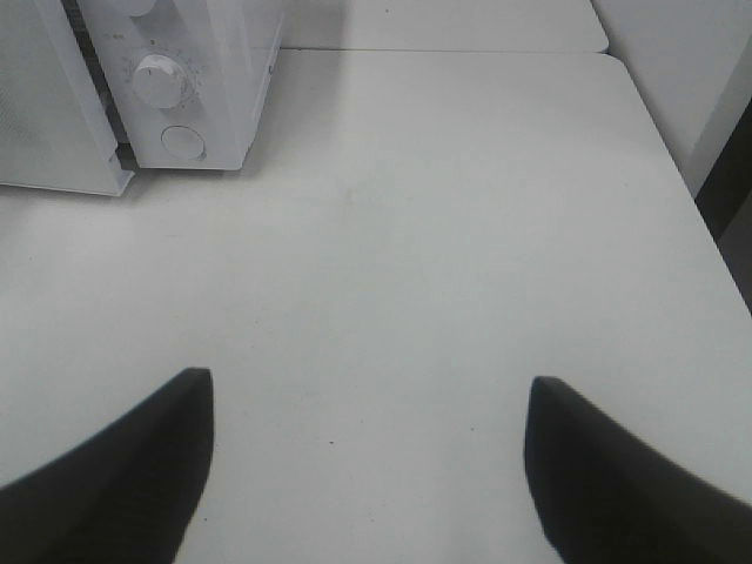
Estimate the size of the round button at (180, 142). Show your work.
Real span ≈ 3.5 cm
Edge pixels: (162, 142), (203, 142)
Apparent span = 203 - 162 = 41 px
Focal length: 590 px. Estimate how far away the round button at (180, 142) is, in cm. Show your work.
Distance = focal length * real span / apparent span = 590 * 3.5 / 41 = 50.4 cm
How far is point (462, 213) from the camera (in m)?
0.502
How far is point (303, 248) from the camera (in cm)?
47.9
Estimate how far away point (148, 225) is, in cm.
50.0
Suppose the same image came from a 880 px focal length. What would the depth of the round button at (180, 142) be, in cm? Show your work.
Distance = focal length * real span / apparent span = 880 * 3.5 / 41 = 75.1 cm
